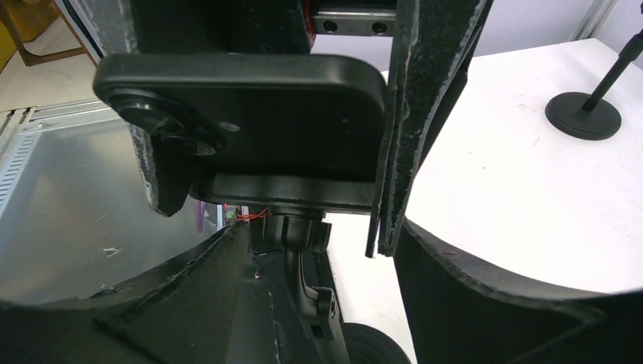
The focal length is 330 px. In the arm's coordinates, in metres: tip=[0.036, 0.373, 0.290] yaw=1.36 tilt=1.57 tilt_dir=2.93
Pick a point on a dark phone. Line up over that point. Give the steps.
Dark phone: at (268, 114)
Where the gripper would land: (335, 357)
Error right in the image ≈ -0.007 m
Error up in the image ≈ -0.019 m (measured in the arm's xy plane; from this camera angle, the point appears above the landing spot)
Image right, in the arm's axes = (cos(yaw), sin(yaw)) = (cos(1.36), sin(1.36)) = (0.209, 0.978)
Image up, in the arm's axes = (-sin(yaw), cos(yaw)) = (-0.978, 0.209)
Move = error right * image right + error up * image up = -0.007 * (0.209, 0.978) + (-0.019) * (-0.978, 0.209) = (0.017, -0.011) m
New position = tip + move = (0.036, 0.373) + (0.017, -0.011) = (0.053, 0.362) m
Length of the move = sqrt(0.017^2 + (-0.011)^2) = 0.02025 m
Already lined up (within 0.02 m)? 0.02025 >= 0.02, so no
